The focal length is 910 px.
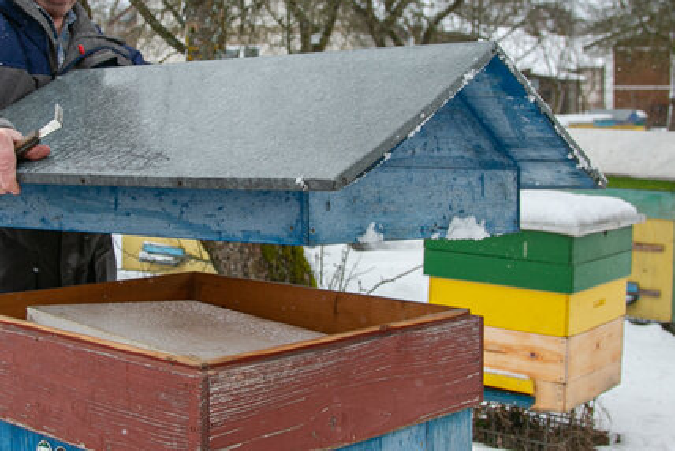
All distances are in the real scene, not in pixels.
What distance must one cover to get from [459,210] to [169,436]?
0.69 m

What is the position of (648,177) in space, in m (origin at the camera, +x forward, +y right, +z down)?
(6.59, 2.20, -0.34)

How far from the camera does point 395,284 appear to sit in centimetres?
790

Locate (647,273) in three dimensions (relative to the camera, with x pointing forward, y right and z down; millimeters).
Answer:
(6829, 2269, 352)

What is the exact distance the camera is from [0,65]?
1996 mm

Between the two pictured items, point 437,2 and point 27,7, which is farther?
point 437,2

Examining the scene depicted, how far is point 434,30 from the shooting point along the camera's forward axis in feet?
33.4

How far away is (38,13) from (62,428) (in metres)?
1.00

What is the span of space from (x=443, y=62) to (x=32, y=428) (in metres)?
0.98

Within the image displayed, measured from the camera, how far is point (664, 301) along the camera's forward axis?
266 inches

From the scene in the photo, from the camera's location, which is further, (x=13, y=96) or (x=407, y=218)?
(x=13, y=96)

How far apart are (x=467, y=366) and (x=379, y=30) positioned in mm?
8136

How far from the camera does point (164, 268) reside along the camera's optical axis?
23.7ft

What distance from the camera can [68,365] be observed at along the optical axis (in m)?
1.55

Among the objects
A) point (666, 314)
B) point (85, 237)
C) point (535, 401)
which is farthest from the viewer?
point (666, 314)

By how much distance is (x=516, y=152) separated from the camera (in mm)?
1810

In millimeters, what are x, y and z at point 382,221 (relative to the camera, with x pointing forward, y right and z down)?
(1551, 76, -7)

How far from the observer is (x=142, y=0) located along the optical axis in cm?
724

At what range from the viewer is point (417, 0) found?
9.38 metres

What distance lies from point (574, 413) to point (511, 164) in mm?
3069

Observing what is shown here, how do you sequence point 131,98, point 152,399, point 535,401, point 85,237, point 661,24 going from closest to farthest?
point 152,399 < point 131,98 < point 85,237 < point 535,401 < point 661,24

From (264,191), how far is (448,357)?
564 millimetres

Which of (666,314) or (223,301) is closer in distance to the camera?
(223,301)
